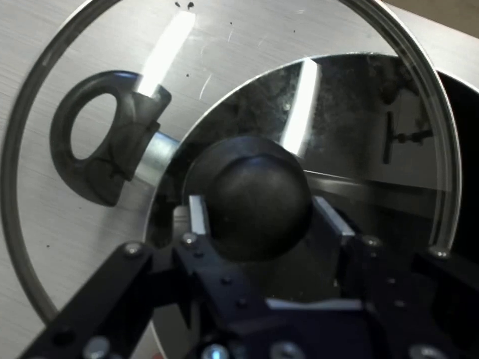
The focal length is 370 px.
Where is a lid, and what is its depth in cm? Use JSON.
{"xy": [120, 99], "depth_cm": 20.3}
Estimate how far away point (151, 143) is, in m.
0.207
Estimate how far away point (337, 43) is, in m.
0.325
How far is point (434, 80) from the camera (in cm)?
20.9
